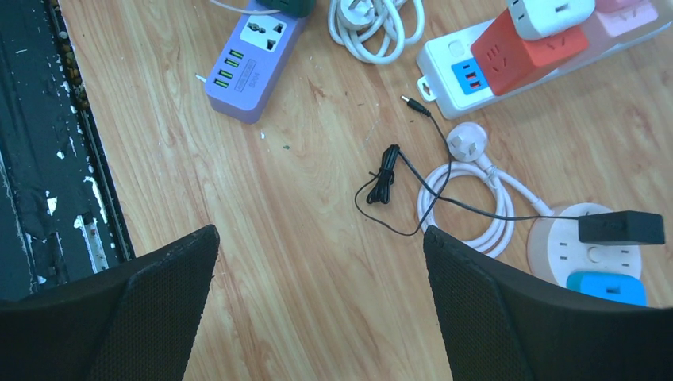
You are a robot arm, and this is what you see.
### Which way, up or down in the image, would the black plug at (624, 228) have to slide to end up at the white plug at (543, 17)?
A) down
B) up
B

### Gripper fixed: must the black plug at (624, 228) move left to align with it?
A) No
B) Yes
B

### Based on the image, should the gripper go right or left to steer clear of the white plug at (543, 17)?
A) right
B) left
B

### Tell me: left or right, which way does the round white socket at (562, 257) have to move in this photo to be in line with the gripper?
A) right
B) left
B

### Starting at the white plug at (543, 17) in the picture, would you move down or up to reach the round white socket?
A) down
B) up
A

